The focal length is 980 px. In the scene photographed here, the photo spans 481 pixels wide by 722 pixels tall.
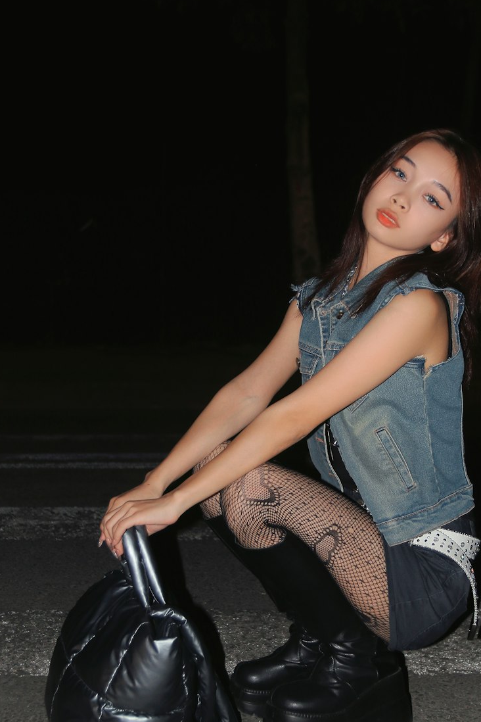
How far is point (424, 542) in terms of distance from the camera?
253 cm

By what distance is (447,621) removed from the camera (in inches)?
100

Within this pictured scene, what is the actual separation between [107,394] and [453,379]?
282 inches

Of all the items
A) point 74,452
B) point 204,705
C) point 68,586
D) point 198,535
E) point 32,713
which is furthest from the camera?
point 74,452

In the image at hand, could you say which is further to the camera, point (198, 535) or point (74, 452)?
point (74, 452)

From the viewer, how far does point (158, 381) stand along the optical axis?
10172 millimetres

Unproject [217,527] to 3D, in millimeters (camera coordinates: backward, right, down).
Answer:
(-2691, -65, 459)

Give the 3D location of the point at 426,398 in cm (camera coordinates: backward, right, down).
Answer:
(-254, 49, 10)

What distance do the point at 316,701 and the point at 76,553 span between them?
2.01 meters

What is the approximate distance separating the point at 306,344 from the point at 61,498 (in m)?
3.04

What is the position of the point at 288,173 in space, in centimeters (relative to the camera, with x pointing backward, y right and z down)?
(-1157, 57, -219)

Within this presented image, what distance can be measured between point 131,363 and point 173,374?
3.33 feet

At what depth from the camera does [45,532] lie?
4754 mm

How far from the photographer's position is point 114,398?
364 inches

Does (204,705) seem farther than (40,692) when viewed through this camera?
No

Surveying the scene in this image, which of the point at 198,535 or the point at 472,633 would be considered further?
the point at 198,535

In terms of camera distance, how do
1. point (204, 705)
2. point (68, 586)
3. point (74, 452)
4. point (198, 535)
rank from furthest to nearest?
point (74, 452) → point (198, 535) → point (68, 586) → point (204, 705)

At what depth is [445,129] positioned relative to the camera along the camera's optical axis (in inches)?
103

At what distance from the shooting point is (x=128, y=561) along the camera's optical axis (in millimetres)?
2322

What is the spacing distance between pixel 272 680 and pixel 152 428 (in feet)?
16.5

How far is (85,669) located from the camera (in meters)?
2.36

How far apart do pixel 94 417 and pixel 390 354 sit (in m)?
6.15

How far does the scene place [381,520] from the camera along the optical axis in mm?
2536
